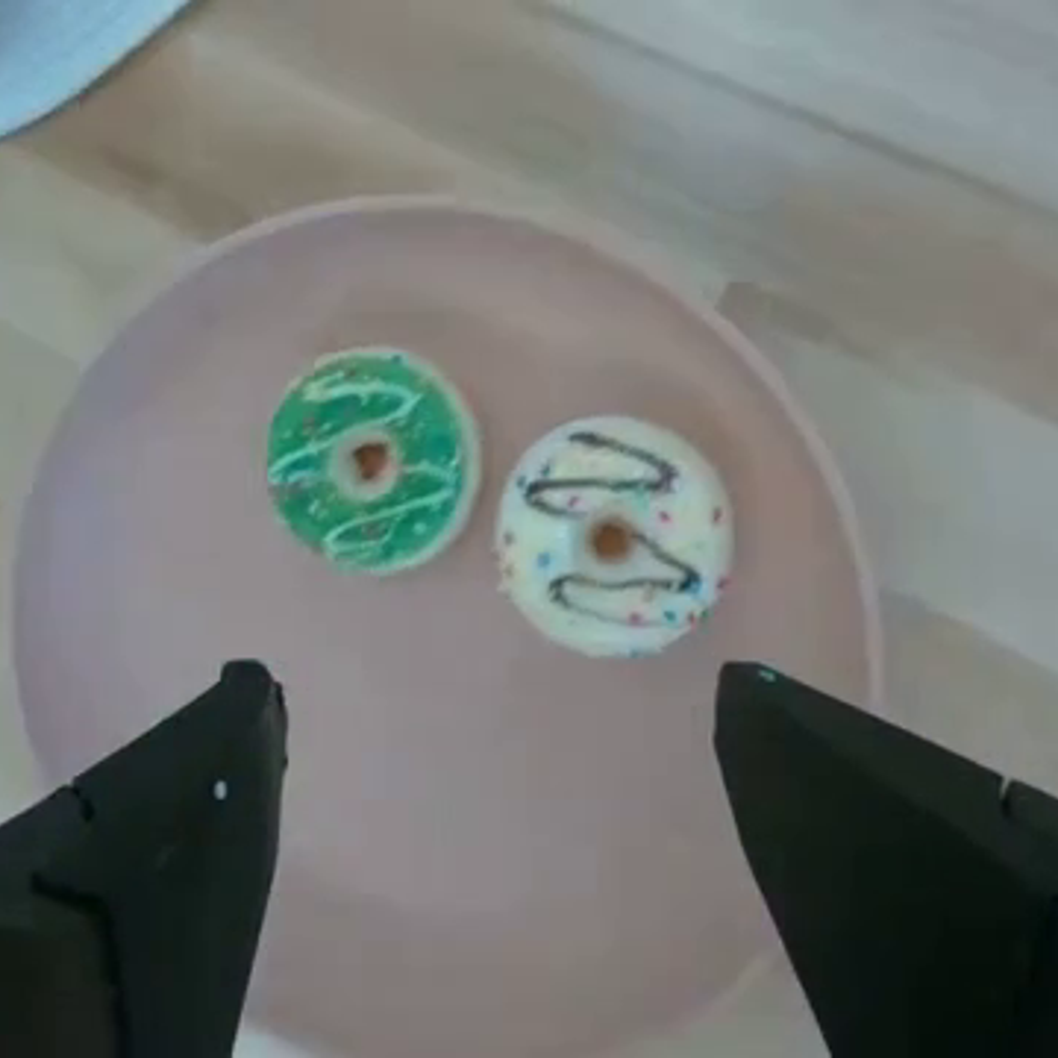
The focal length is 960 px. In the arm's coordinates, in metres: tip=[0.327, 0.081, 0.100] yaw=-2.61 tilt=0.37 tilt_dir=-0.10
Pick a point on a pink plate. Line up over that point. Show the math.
Pink plate: pixel (439, 886)
Spot straight below the gripper: (595, 568)
Offset right in the image: about -0.036 m
Offset up in the image: about -0.082 m
Image right, in the arm's axes = (cos(yaw), sin(yaw)) = (cos(-2.61), sin(-2.61)) = (-0.862, -0.507)
Image up, in the arm's axes = (-sin(yaw), cos(yaw)) = (0.507, -0.862)
Move = offset right * image right + offset up * image up = -0.036 * (-0.862, -0.507) + (-0.082) * (0.507, -0.862) = (-0.011, 0.089) m
Goal = tip + move = (0.327, 0.081) + (-0.011, 0.089) = (0.316, 0.170) m
Length of the move = sqrt((-0.011)^2 + 0.089^2) = 0.090 m
Lined up before the move (within 0.02 m)? 0.090 >= 0.02, so no
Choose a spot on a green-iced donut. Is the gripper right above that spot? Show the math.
Green-iced donut: pixel (371, 462)
Spot straight below the gripper: (595, 568)
Offset right in the image: about -0.048 m
Offset up in the image: about 0.020 m
Image right, in the arm's axes = (cos(yaw), sin(yaw)) = (cos(-2.61), sin(-2.61)) = (-0.862, -0.507)
Image up, in the arm's axes = (-sin(yaw), cos(yaw)) = (0.507, -0.862)
Move = offset right * image right + offset up * image up = -0.048 * (-0.862, -0.507) + 0.020 * (0.507, -0.862) = (0.052, 0.007) m
Goal = tip + move = (0.327, 0.081) + (0.052, 0.007) = (0.379, 0.088) m
Length of the move = sqrt(0.052^2 + 0.007^2) = 0.052 m
Lined up (within 0.02 m)? 0.052 >= 0.02, so no
